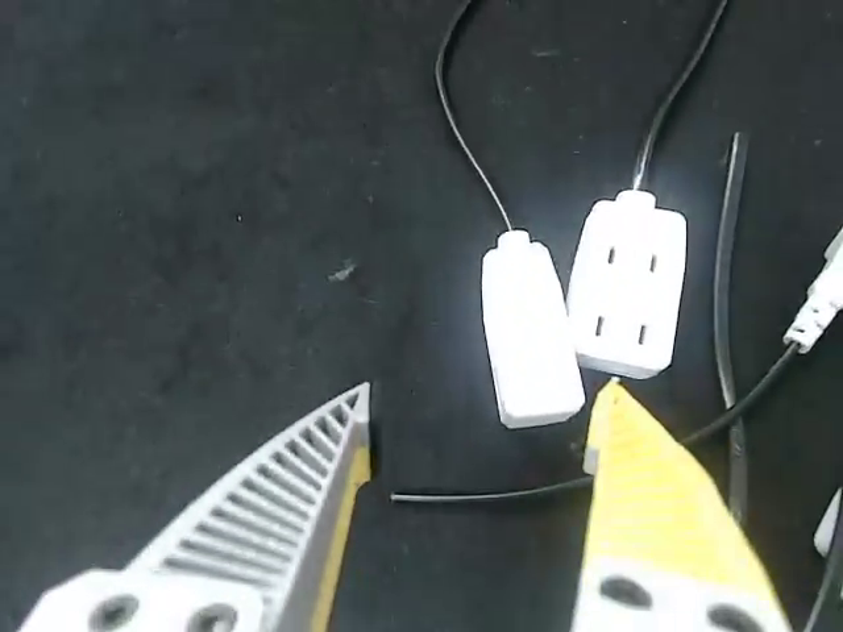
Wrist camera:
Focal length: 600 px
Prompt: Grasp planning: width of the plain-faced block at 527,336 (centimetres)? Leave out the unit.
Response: 2.2

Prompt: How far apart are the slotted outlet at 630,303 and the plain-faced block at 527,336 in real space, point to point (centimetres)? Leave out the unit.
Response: 3.2

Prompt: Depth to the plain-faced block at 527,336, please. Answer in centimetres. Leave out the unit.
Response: 15.5

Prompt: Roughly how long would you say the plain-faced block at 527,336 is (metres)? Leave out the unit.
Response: 0.054

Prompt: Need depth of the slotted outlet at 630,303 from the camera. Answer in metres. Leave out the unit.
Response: 0.163

